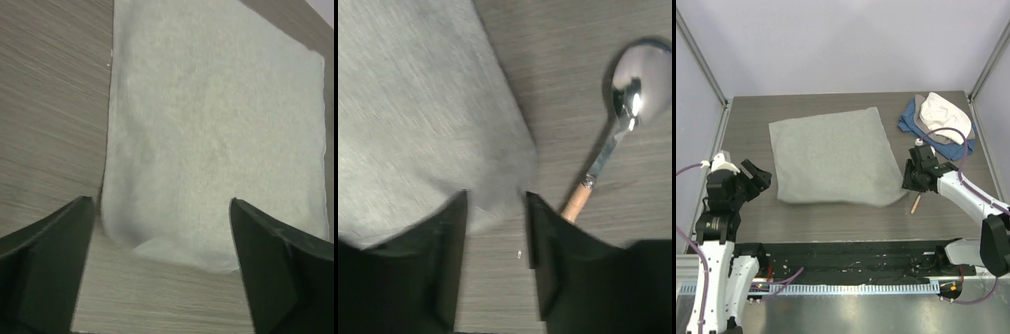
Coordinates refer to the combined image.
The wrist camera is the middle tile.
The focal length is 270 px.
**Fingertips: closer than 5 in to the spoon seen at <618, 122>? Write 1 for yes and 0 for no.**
1

